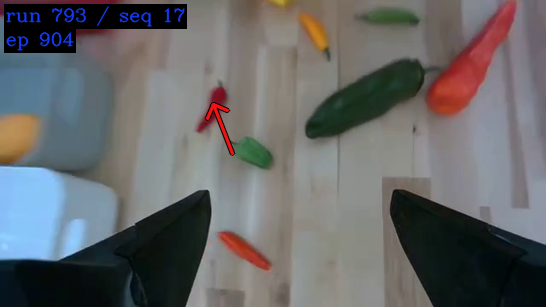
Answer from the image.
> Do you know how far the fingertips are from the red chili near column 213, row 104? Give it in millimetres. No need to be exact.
216mm
